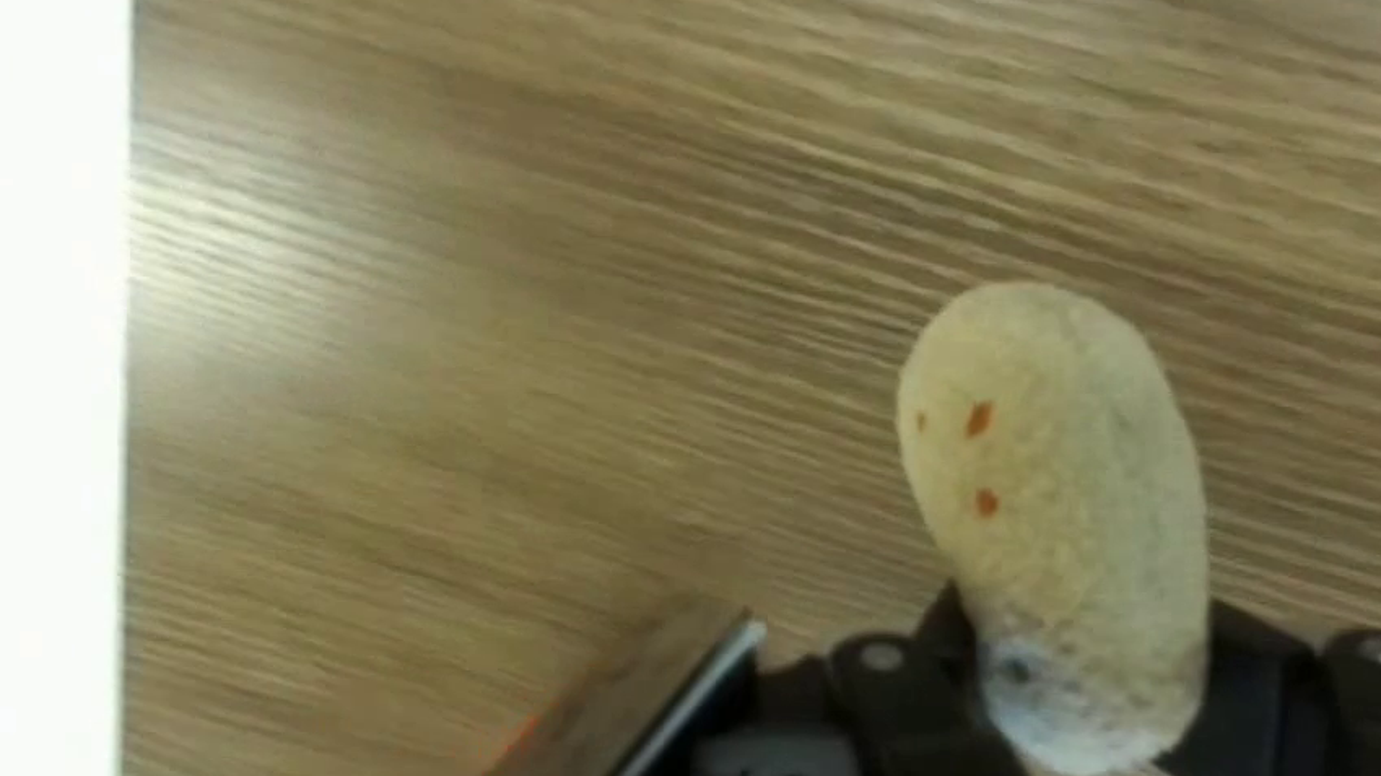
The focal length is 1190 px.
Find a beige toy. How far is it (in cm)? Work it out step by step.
Position in the image: (1048, 453)
Edges: (948, 563), (1200, 478)
Size in pixels = sqrt((1200 - 948)^2 + (563 - 478)^2) = 266 px
True size ≈ 3.1 cm
Depth = focal length * true size / size in pixels = 1190 * 3.1 / 266 = 13.9 cm
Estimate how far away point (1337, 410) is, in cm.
22.4
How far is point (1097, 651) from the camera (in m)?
0.134
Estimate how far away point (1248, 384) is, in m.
0.227
